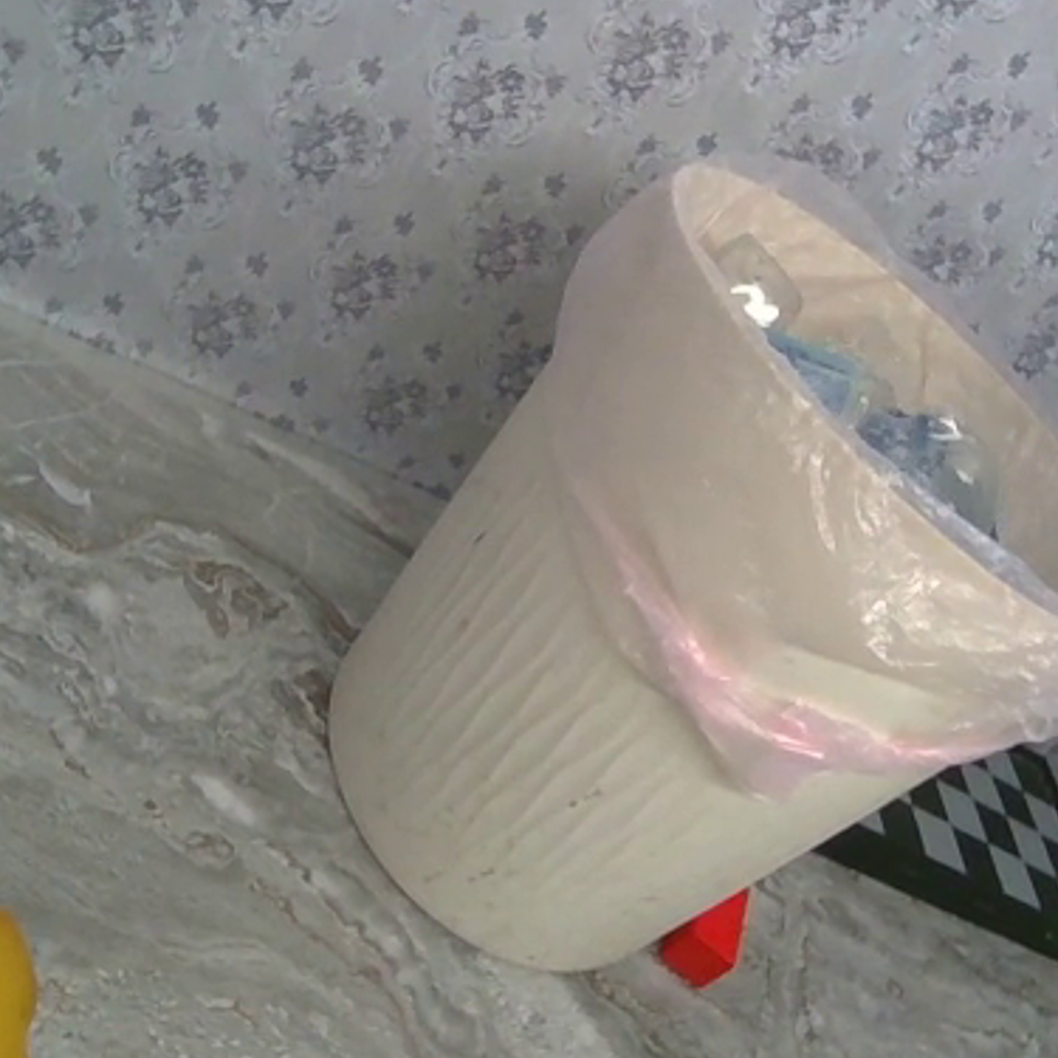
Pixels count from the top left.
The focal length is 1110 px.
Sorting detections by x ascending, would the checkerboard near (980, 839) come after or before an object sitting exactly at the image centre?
after
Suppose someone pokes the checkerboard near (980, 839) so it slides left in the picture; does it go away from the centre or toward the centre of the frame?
toward the centre
